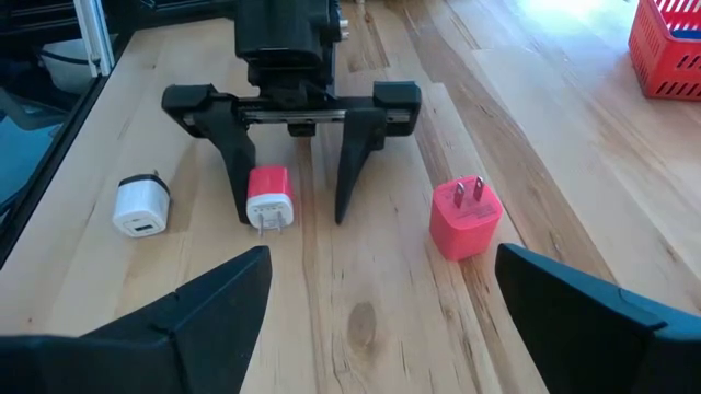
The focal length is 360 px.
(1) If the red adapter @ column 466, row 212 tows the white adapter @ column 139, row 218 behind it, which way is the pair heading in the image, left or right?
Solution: Right
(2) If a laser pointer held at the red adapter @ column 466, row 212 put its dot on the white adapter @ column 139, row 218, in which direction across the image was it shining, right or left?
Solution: Left
